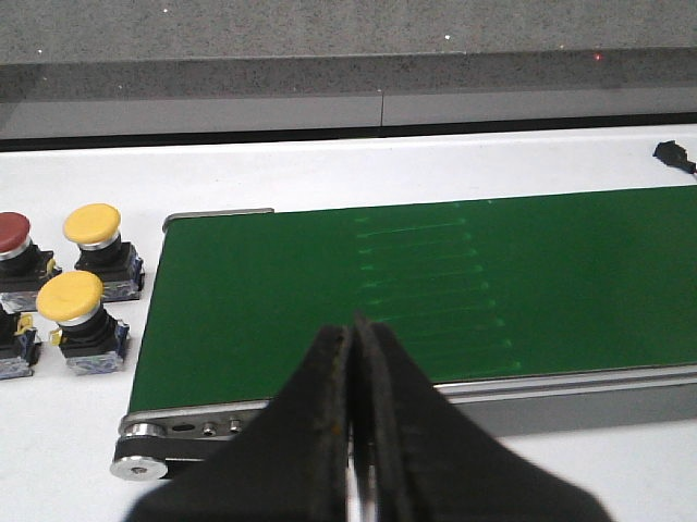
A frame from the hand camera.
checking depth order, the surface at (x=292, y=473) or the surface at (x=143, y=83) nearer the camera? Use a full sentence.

In the comparison between the surface at (x=292, y=473) and the surface at (x=143, y=83), the closer to the camera is the surface at (x=292, y=473).

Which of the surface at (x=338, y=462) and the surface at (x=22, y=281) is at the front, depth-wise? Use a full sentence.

Measured from the camera, the closer of the surface at (x=338, y=462) and the surface at (x=22, y=281) is the surface at (x=338, y=462).

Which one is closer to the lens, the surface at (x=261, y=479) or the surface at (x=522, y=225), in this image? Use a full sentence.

The nearer to the camera, of the surface at (x=261, y=479) and the surface at (x=522, y=225), is the surface at (x=261, y=479).

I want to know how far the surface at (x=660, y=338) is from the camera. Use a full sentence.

In camera coordinates, the surface at (x=660, y=338) has a depth of 31.5 cm.

